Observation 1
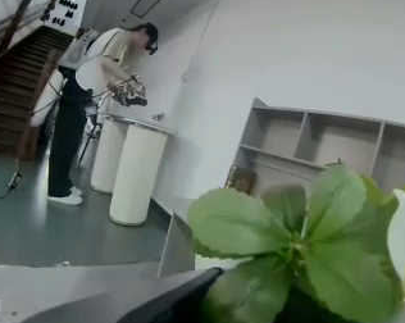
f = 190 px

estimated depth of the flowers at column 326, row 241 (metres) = 0.07
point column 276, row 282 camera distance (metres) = 0.08
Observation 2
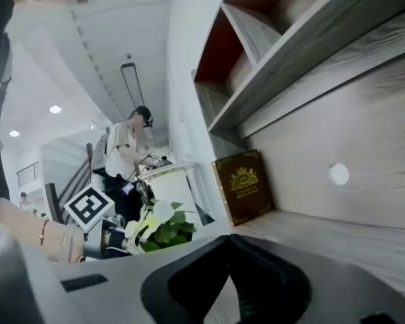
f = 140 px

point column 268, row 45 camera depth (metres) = 0.21
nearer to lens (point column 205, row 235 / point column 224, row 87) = point column 205, row 235
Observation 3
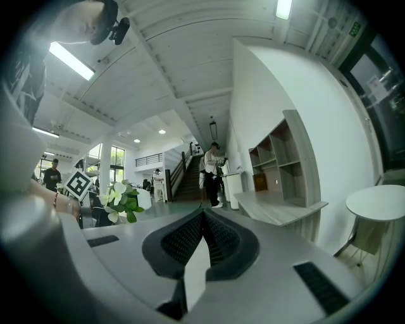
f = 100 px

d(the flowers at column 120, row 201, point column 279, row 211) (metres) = 0.73
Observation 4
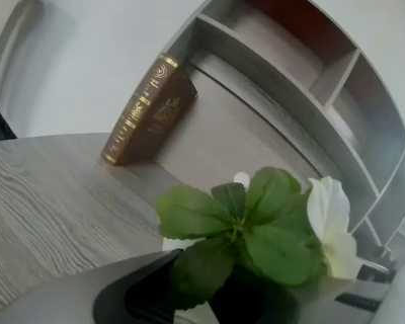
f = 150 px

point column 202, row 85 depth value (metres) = 0.38
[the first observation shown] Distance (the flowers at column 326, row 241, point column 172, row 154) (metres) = 1.71
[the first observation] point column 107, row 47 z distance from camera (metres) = 1.37
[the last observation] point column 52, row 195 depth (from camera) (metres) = 0.13
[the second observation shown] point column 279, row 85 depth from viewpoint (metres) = 0.24
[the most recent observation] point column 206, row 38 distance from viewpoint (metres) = 0.30
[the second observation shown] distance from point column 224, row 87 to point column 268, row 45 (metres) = 0.33
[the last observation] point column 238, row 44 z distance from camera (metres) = 0.26
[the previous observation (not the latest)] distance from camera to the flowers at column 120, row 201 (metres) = 0.17
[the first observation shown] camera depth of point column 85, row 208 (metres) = 1.39
